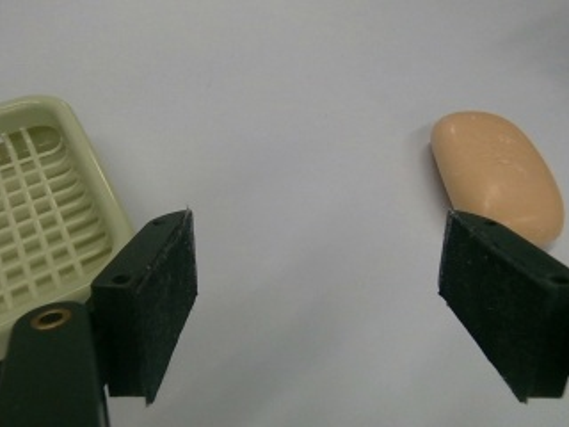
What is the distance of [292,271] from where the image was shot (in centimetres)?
17.9

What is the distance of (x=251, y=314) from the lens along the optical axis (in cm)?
16.5

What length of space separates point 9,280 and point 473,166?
0.218 m

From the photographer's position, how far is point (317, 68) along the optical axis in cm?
27.8

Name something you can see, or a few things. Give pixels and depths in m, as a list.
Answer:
- soap (498, 175): 0.191 m

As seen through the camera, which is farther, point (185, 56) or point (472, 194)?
point (185, 56)

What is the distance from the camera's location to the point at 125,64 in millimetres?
264

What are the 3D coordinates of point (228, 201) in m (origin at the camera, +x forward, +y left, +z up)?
(0.200, 0.029, 0.006)

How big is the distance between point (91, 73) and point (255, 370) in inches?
8.75

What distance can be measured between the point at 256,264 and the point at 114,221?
0.065 m

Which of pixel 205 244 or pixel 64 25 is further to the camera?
pixel 64 25

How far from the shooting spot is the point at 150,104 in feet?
0.794

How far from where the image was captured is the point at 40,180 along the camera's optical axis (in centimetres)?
18.5

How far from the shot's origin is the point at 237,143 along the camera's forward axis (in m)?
0.227

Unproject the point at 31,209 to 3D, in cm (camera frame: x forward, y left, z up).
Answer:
(17.0, 11.4, 0.2)

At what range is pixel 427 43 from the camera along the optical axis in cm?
31.0

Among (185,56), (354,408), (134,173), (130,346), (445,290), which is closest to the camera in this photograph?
(130,346)

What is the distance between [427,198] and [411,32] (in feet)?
0.583
